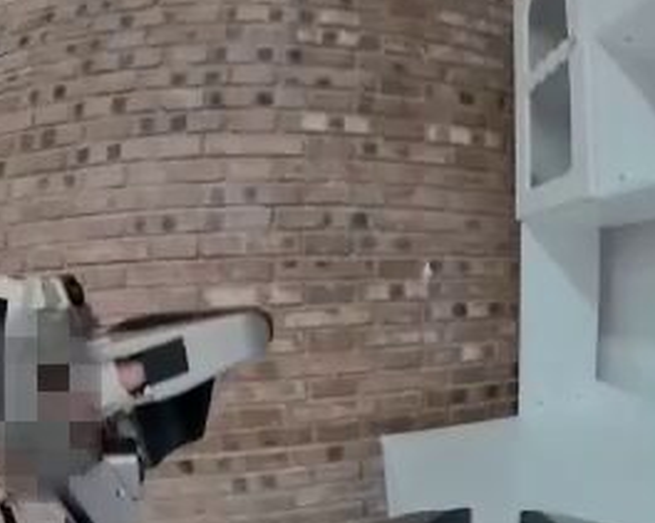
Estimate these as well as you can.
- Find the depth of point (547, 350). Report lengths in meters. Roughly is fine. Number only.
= 0.77
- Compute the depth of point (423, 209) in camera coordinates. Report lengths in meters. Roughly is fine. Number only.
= 0.93
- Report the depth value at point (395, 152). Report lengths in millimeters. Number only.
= 931
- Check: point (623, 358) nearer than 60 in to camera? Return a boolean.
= True
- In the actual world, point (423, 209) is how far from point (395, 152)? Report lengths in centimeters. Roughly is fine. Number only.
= 15
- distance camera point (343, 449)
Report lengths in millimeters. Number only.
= 910
